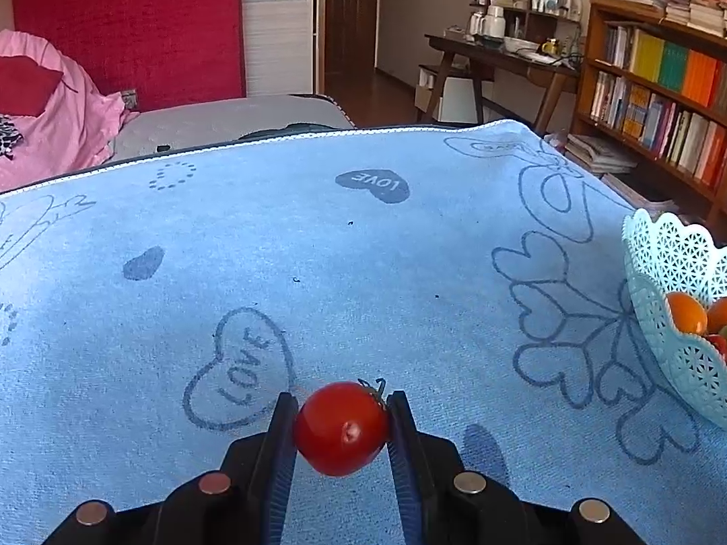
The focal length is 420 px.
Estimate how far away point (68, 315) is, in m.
0.23
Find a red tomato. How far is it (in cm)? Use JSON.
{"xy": [340, 430], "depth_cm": 10.6}
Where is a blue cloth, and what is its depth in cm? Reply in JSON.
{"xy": [67, 344], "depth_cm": 21.2}
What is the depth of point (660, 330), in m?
0.17
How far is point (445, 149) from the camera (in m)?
0.45
